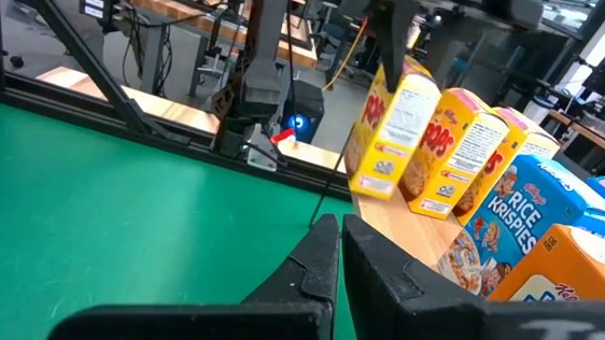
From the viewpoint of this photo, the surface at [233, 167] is 23.1 in away.
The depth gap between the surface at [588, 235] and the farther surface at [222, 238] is 11.6 in.
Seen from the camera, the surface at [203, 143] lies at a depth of 23.9 in.
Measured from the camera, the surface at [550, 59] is 165.6 in away.
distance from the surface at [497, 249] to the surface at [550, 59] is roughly 202.2 in
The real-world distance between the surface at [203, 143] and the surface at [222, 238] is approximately 8.4 in.
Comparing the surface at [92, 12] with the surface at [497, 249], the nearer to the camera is the surface at [497, 249].
